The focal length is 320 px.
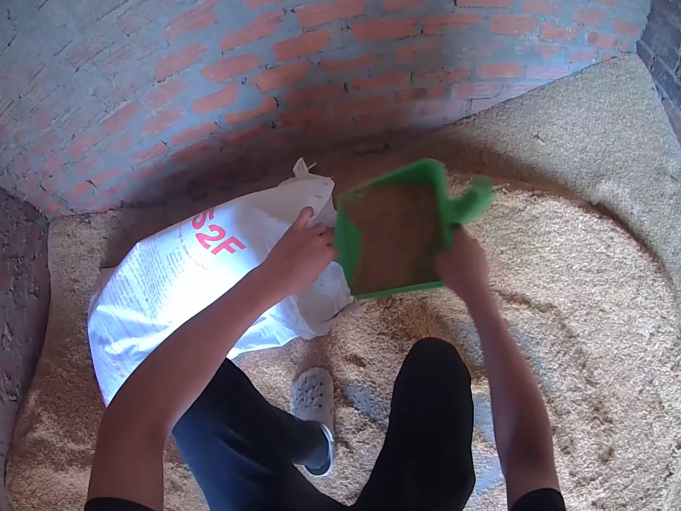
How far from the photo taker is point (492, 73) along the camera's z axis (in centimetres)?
79.6

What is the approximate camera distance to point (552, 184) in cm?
83.4

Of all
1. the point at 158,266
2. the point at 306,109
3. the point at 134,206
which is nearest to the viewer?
the point at 158,266

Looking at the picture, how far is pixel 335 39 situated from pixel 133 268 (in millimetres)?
786

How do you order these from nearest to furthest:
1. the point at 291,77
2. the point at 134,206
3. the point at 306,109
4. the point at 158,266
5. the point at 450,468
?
the point at 450,468 < the point at 158,266 < the point at 291,77 < the point at 306,109 < the point at 134,206

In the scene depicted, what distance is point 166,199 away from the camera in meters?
1.171

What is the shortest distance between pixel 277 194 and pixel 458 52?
2.184 feet

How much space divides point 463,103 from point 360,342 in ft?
2.758

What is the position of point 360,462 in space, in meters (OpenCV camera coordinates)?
(0.062, 0.533, 0.698)

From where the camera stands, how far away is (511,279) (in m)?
0.829

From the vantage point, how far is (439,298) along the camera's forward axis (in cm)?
84.1

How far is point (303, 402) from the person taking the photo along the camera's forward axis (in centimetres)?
73.9

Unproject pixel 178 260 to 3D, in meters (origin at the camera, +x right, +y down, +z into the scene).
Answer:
(-0.353, 0.008, 0.634)

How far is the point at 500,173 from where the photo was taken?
913 mm

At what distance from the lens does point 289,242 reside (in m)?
0.452

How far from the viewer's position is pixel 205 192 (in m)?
1.187

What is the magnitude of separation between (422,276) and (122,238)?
1.218 metres

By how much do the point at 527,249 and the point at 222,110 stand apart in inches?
38.08

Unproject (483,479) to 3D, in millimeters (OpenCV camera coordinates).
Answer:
(396, 573, 620)

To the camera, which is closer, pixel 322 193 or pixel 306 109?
pixel 322 193

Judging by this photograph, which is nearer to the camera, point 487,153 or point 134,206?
point 487,153

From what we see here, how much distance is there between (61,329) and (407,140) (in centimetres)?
154.9

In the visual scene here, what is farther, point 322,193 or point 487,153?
point 487,153
